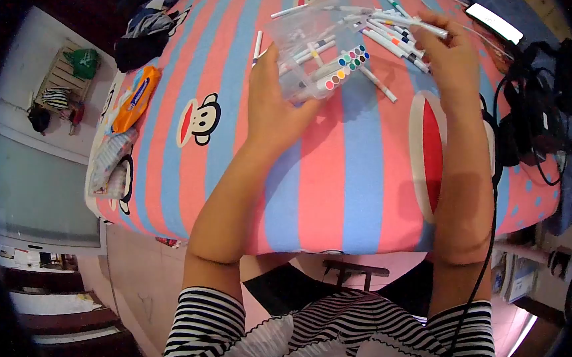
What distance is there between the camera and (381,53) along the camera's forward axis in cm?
26.9

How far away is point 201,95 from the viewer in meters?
0.370

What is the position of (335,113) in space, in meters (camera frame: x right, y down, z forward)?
(0.070, -0.093, 0.278)

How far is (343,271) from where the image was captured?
77.0cm

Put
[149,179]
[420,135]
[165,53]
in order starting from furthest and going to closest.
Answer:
[165,53] > [149,179] > [420,135]

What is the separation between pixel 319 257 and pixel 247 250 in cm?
65.7

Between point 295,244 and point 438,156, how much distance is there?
9.80 inches

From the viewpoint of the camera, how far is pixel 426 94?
23.6cm

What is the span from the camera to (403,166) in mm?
239

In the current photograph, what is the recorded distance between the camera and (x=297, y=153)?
29.4cm

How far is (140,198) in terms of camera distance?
385 mm

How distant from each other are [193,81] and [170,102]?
75mm

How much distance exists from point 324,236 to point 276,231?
71 mm

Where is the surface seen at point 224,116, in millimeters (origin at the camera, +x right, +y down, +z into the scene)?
(-111, -112, 346)

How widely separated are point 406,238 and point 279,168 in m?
0.213

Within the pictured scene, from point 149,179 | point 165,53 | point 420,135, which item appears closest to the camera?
point 420,135

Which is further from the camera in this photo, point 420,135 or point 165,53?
point 165,53

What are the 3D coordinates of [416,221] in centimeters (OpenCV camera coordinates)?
(18.0, 6.2, 23.8)

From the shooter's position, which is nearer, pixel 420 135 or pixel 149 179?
pixel 420 135

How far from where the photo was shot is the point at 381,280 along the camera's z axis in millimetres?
716

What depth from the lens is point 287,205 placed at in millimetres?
289

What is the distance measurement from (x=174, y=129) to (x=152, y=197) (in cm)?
15.3
